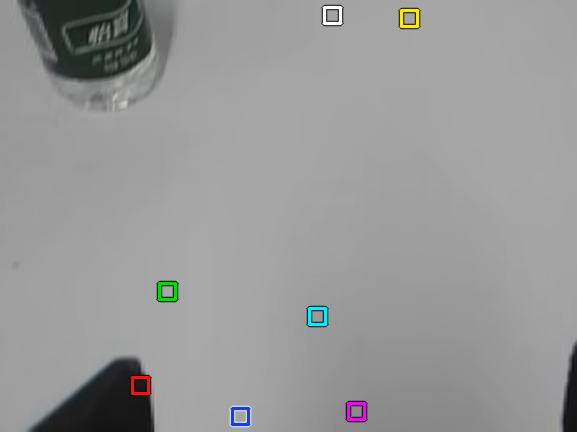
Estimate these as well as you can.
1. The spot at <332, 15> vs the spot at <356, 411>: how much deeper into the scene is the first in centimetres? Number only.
15.7
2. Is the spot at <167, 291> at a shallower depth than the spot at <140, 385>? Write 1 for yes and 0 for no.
0
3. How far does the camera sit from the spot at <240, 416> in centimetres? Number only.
35.1
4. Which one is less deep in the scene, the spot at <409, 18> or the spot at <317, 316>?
spot at <317, 316>
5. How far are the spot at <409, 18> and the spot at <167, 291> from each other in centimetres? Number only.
23.5
